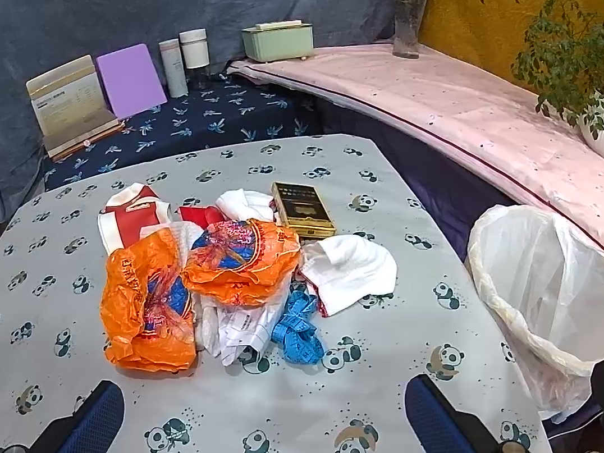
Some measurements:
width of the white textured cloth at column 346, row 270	8.1 cm
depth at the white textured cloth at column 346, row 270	29.8 cm
